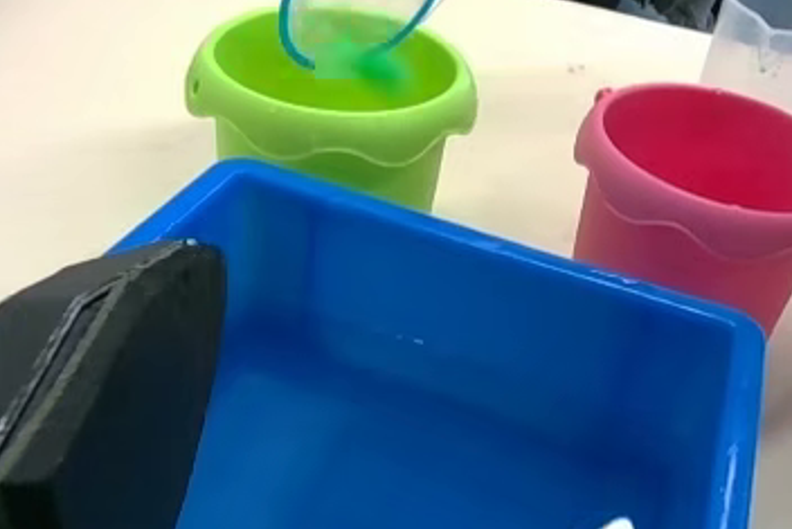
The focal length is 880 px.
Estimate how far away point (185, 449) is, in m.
0.083
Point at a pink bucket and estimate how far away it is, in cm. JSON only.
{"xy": [662, 145], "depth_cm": 38.2}
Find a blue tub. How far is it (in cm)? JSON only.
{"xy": [446, 401], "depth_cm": 30.6}
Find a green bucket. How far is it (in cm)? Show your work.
Pixel: (363, 133)
Edges: (193, 59), (467, 132)
Size in the image = √((467 − 193)² + (132 − 59)²) = 284 px
True size ≈ 11.2 cm
Distance from the camera = focal length × true size ÷ size in the image = 880 × 11.2 ÷ 284 = 34.7 cm
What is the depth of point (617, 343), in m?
0.273
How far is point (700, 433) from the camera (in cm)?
26.0
